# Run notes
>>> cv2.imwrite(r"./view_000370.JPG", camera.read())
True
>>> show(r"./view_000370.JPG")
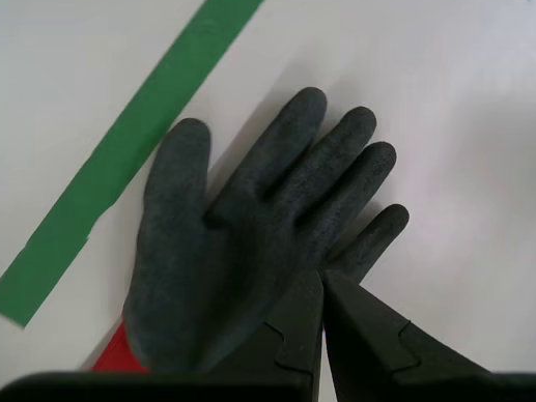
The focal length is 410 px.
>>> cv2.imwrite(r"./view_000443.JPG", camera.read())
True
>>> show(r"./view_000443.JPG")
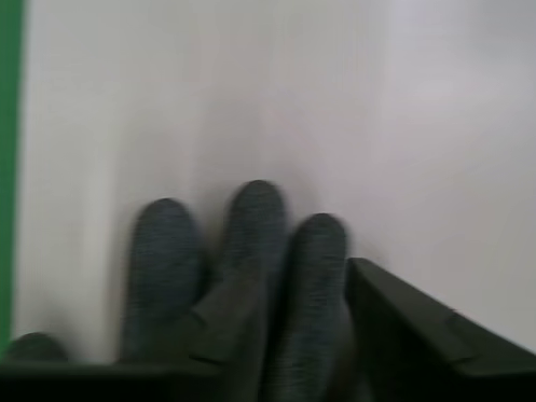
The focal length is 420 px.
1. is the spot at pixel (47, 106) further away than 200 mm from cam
nope
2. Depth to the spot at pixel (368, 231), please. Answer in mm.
159 mm
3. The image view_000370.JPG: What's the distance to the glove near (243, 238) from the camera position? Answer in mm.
218 mm
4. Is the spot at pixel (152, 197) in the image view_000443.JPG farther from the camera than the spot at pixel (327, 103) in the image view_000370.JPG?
nope
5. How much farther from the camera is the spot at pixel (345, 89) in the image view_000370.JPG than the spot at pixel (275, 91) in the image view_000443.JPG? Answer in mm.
97 mm
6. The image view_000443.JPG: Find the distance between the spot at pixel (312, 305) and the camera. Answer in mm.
134 mm
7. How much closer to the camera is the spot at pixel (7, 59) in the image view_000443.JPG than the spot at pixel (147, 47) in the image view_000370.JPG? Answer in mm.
85 mm
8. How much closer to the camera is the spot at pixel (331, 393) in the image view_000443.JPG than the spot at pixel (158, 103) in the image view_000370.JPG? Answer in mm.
85 mm
